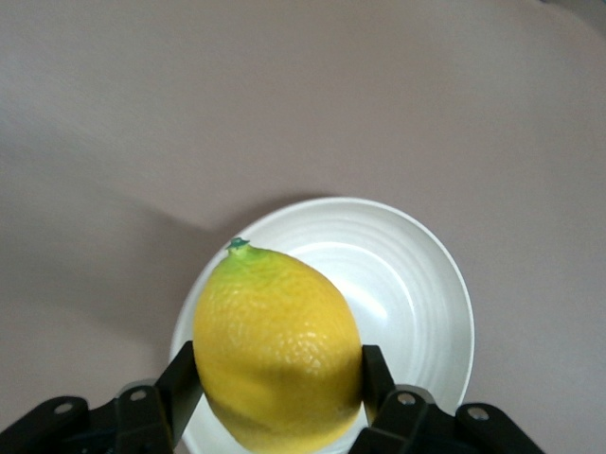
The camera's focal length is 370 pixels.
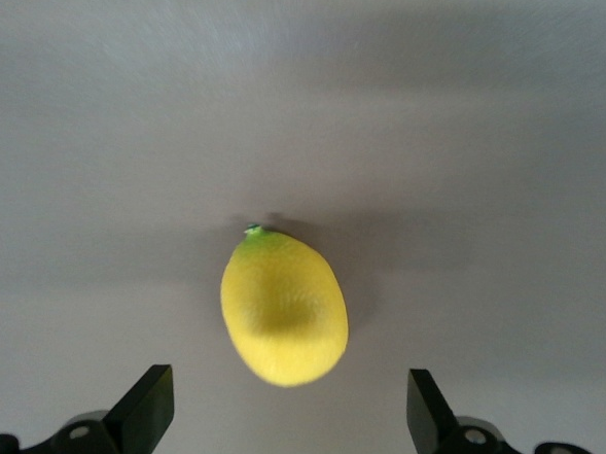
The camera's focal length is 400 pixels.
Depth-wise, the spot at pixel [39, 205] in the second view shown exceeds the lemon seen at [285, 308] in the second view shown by 4.6 centimeters.
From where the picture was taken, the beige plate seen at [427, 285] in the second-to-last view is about 28.4 centimeters away.
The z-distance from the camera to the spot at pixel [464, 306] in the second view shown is 25.8 centimeters.
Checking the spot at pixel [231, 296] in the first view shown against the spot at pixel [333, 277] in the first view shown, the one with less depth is the spot at pixel [231, 296] in the first view shown.
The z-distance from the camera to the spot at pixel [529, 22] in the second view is 19.5 centimeters.
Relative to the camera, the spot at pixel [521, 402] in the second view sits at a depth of 28.0 centimeters.
